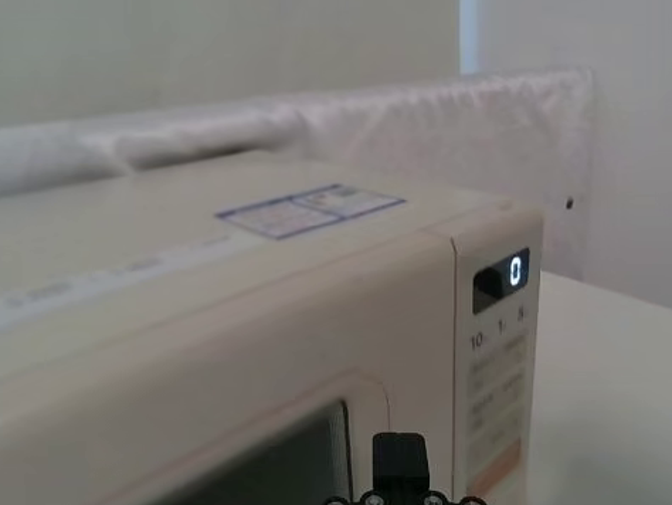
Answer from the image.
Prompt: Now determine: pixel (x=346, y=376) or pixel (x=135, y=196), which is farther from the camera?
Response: pixel (x=135, y=196)

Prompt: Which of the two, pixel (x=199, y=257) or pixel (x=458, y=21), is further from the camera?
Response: pixel (x=458, y=21)

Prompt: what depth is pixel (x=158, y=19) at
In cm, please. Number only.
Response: 56.6

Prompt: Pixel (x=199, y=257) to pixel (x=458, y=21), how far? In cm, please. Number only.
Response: 80.6

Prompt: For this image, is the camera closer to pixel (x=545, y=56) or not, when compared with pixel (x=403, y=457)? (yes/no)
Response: no

